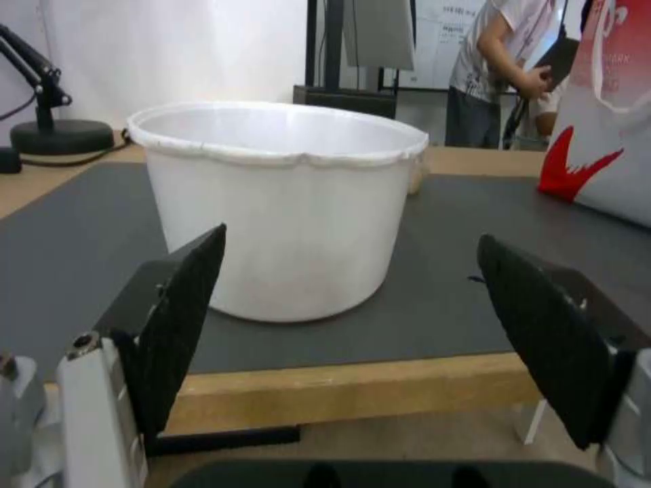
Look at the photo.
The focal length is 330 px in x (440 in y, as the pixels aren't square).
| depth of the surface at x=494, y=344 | 22.8 cm |
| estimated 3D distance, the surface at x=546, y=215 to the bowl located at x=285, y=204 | 41.7 cm |
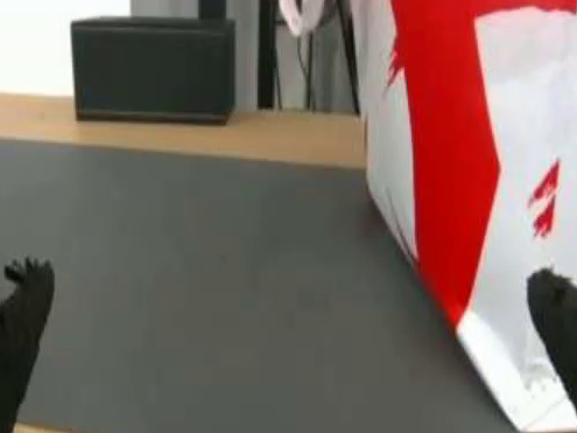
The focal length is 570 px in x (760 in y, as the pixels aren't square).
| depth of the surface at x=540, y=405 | 24.2 cm |
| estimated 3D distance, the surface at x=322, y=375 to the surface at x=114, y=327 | 11.9 cm |
